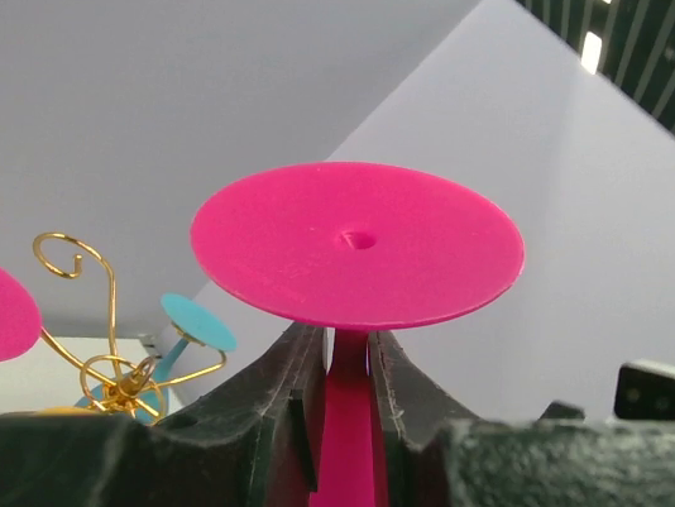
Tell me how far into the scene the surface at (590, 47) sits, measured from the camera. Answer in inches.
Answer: Estimated at 113 inches.
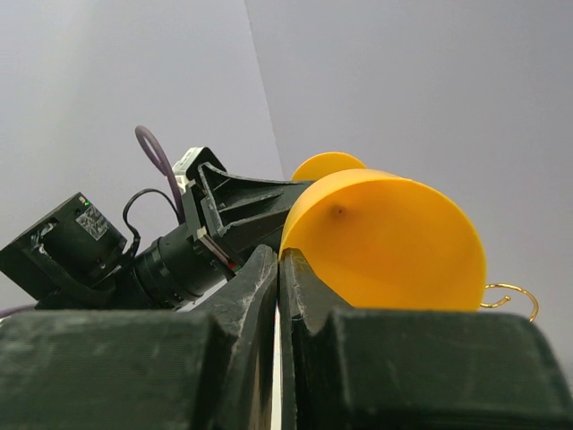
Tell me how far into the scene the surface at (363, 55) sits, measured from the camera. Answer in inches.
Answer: Estimated at 25 inches.
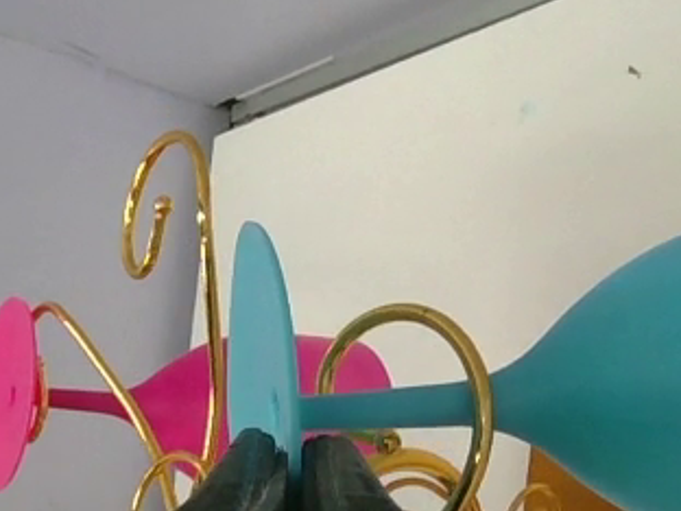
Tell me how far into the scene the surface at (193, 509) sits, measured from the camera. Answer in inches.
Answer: Estimated at 4 inches.
